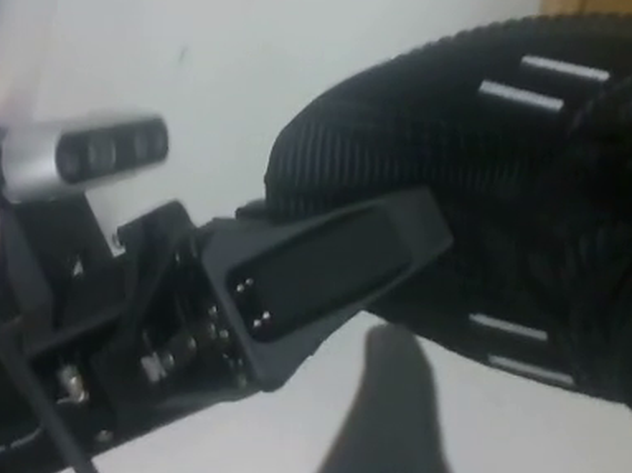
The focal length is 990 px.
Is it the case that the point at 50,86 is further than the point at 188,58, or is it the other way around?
the point at 50,86

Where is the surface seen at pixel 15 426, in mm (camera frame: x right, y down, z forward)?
(-103, 65, 342)

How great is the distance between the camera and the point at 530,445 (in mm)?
548

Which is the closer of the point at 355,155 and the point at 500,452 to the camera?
the point at 355,155

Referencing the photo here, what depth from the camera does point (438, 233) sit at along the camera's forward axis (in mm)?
294

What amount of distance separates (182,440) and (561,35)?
226 mm

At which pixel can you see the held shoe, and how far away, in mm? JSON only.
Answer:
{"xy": [563, 167], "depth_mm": 264}

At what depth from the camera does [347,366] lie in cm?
64.8

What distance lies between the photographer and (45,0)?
1025 millimetres

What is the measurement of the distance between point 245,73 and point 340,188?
1.607ft

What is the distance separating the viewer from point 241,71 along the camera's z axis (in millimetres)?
778

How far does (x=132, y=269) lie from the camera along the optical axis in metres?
0.326

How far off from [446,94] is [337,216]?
4.9 centimetres

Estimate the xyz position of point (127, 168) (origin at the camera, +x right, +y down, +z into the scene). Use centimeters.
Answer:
(-6.9, -2.5, 36.0)

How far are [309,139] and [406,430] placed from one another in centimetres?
33.8

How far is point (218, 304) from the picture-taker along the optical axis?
29.5 cm

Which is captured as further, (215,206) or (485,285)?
(215,206)

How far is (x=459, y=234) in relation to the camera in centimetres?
29.0
